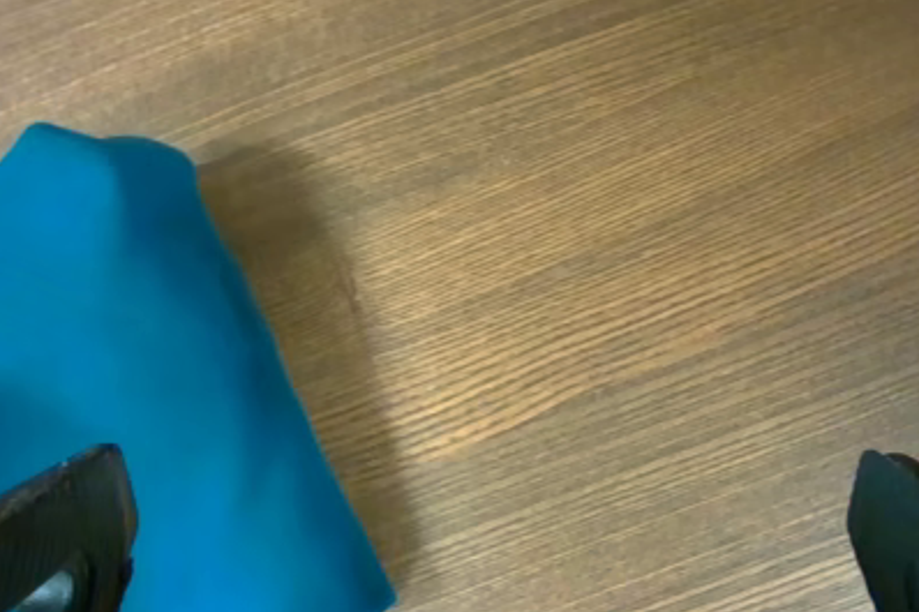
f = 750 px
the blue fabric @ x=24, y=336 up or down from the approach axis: Down.
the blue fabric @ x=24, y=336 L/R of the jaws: Left.
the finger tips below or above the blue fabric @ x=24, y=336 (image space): Below.
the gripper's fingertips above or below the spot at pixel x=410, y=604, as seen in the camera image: Above.
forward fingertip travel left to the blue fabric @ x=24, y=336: 15.2cm.
